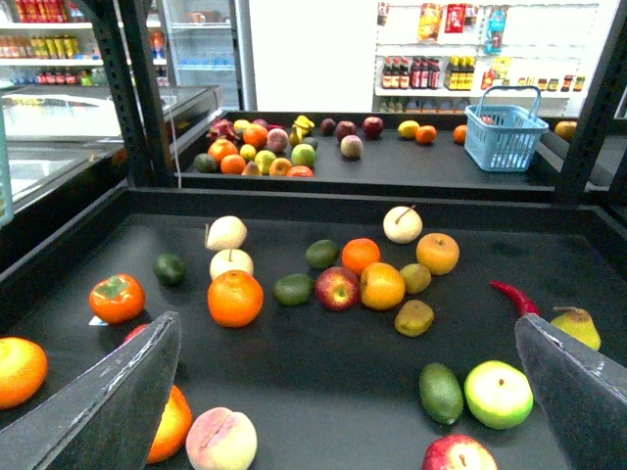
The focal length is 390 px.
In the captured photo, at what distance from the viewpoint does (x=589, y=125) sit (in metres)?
0.848

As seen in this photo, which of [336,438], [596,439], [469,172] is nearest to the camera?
[596,439]

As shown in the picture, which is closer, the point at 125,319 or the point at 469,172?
the point at 125,319

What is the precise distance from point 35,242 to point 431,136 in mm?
1315

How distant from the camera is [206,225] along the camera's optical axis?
985 mm

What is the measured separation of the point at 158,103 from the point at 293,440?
850mm

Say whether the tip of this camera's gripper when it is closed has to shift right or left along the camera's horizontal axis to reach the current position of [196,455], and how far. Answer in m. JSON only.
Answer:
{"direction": "left", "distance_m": 0.138}

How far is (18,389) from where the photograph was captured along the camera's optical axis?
53.3 centimetres

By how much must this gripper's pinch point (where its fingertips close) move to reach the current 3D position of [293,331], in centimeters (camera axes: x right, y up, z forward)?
(-4.3, -13.8, 58.1)

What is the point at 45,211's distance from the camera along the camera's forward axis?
86.2 centimetres

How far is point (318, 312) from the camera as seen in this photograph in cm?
72.0

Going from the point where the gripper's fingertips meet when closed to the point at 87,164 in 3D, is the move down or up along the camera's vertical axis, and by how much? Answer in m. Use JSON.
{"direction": "up", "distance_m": 0.219}

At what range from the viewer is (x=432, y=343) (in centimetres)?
65.2

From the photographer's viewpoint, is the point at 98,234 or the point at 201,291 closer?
the point at 201,291

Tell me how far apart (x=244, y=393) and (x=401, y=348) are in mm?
260

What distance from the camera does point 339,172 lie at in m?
1.300

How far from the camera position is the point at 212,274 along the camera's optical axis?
0.758 meters

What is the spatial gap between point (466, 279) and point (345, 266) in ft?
0.819

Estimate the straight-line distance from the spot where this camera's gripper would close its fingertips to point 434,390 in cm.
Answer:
49.5

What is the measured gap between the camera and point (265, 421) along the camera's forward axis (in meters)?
0.540

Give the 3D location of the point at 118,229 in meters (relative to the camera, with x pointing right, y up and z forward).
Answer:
(-0.503, 0.026, 0.999)

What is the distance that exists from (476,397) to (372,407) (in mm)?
142

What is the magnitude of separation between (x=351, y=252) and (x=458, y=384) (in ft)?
1.084

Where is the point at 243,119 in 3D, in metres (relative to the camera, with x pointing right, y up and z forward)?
(-0.338, 0.578, 1.877)

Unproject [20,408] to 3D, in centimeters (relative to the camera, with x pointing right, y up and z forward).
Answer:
(-42.5, -24.5, 56.0)

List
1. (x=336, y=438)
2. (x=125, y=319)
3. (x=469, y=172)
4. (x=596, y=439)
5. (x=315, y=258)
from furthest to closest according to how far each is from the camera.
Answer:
(x=469, y=172) → (x=315, y=258) → (x=125, y=319) → (x=336, y=438) → (x=596, y=439)

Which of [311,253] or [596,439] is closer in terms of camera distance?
[596,439]
